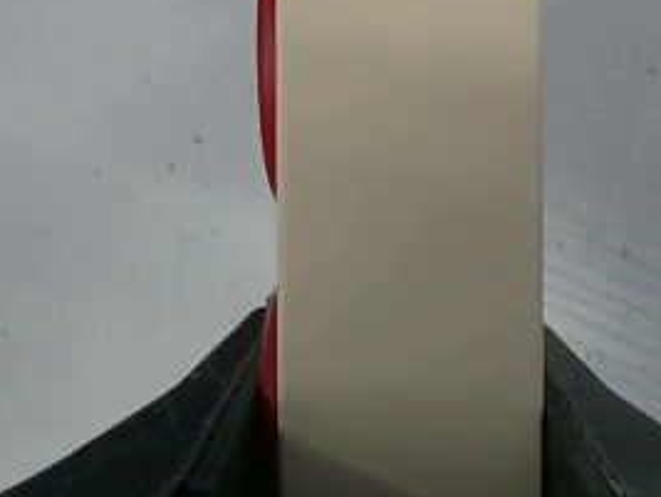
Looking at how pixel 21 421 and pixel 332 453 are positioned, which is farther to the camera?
pixel 21 421

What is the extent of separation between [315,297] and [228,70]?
0.240 metres

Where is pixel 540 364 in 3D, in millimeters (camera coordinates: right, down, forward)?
(22, 12, 100)

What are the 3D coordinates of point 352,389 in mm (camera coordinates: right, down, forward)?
(2, 15, 102)

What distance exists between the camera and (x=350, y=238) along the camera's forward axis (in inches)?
3.99

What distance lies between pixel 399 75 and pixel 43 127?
0.310 meters

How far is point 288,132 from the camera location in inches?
4.01

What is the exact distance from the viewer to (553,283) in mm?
264

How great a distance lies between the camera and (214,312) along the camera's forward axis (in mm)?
338

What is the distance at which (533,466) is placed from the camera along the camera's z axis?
10.0 cm

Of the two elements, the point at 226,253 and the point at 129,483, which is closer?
the point at 129,483

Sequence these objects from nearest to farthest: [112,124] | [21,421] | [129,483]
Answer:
[129,483]
[112,124]
[21,421]

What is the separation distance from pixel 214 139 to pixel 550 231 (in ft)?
0.415

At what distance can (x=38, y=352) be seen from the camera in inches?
15.42

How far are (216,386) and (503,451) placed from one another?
0.033m

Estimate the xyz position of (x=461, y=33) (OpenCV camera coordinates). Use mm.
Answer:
(14, -23, 101)

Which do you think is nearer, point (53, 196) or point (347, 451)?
point (347, 451)

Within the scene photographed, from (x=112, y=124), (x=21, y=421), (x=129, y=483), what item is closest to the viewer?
(x=129, y=483)

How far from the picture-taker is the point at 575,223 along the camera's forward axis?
0.854 ft

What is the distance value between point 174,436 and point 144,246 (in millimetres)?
264

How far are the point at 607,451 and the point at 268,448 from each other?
0.041 meters

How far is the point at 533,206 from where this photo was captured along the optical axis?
0.100 metres

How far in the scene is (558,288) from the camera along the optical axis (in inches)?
10.39
